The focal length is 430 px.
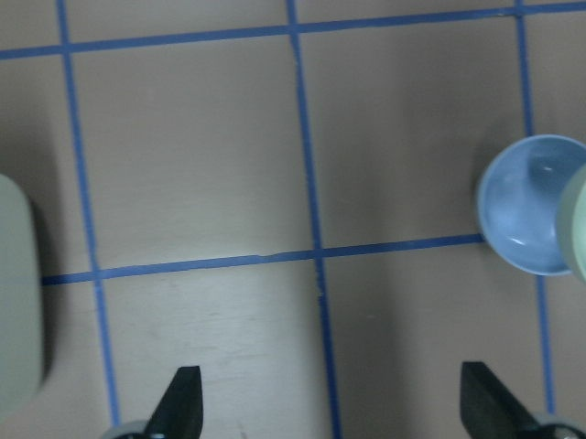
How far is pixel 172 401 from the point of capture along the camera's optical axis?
11.7cm

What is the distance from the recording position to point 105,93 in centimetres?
43.8

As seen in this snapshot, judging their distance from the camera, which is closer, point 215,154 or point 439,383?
point 215,154

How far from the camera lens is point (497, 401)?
113 mm

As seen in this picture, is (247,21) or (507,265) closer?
(247,21)

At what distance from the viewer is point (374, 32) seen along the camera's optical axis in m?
0.44

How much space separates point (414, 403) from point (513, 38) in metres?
0.41

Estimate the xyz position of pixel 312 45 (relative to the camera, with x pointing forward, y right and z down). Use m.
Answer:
(0.440, 0.012, -0.178)

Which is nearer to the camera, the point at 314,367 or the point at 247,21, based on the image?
the point at 247,21

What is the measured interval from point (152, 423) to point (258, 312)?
0.36 m

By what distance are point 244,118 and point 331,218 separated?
140 mm

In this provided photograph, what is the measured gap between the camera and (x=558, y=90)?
45.2 centimetres

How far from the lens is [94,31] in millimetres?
431

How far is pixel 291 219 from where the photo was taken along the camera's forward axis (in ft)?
1.50

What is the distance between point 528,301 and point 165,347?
0.40m

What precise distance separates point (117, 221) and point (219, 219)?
107 mm

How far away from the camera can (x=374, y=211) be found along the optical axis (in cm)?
46.0

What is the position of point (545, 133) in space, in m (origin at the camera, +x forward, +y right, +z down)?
(0.456, 0.261, -0.091)

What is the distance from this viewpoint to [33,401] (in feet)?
1.54

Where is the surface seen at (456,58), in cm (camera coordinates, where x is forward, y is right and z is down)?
(44.6, 16.2, -16.7)

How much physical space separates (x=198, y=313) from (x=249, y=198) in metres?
0.14
